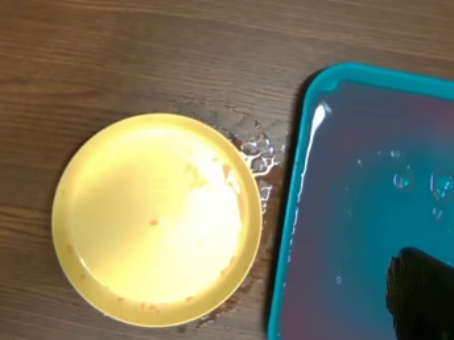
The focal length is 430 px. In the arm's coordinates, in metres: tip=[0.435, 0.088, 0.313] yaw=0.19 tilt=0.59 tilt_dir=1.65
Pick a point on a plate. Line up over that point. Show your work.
Plate: at (159, 215)
Where the gripper would land: (158, 192)
Offset right in the picture ~ 0.001 m
Offset up in the picture ~ -0.022 m
Picture right, in the arm's axes = (cos(yaw), sin(yaw)) = (cos(0.19), sin(0.19)) = (0.982, 0.189)
Picture up, in the arm's axes = (-sin(yaw), cos(yaw)) = (-0.189, 0.982)
Move = offset right * picture right + offset up * picture up = 0.001 * (0.982, 0.189) + (-0.022) * (-0.189, 0.982) = (0.005, -0.021) m
New position = tip + move = (0.435, 0.088) + (0.005, -0.021) = (0.440, 0.067) m
Distance to move = sqrt(0.005**2 + (-0.021)**2) = 0.022 m
Lined up before moving (within 0.02 m)? 0.022 >= 0.02, so no
